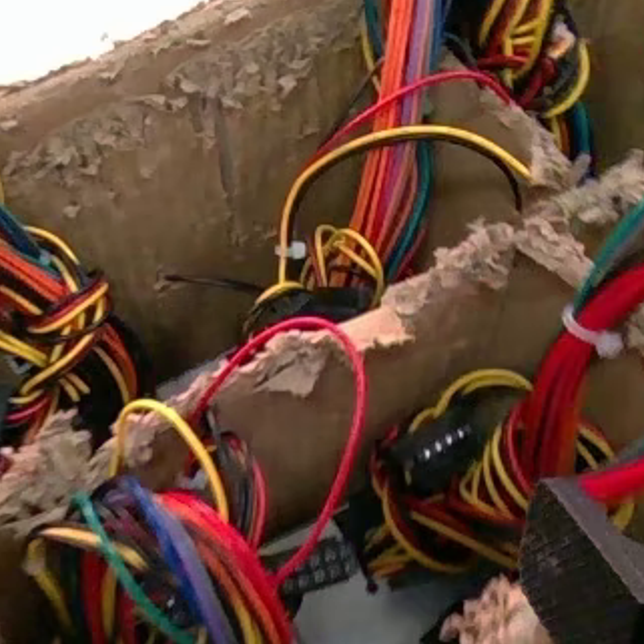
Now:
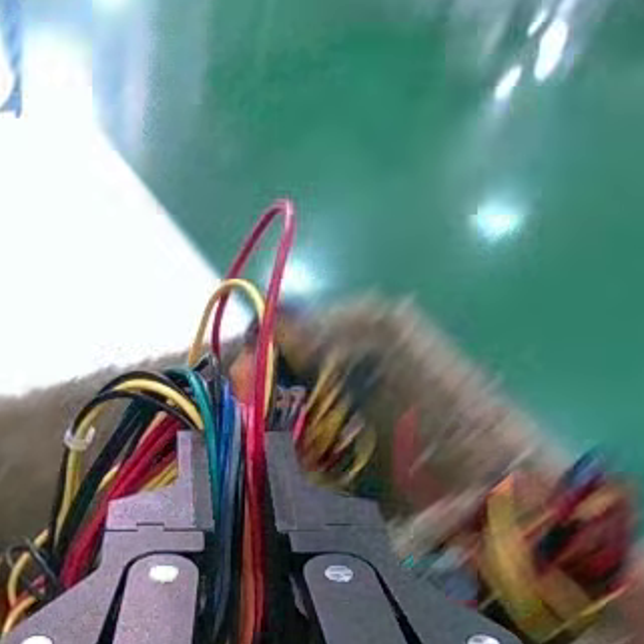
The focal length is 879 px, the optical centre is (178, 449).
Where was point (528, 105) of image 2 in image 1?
out of view
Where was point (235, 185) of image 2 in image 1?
out of view
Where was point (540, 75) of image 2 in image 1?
out of view
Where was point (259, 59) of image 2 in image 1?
out of view
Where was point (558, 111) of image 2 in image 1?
out of view
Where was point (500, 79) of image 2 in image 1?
out of view
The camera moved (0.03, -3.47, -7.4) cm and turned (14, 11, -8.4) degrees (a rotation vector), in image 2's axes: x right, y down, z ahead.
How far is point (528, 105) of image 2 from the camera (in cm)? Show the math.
Match in image 1: out of view, so can't triangulate
Depth by eye: about 221.4 cm
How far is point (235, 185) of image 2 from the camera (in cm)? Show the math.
Match in image 1: out of view, so can't triangulate
Depth by eye: about 192.8 cm
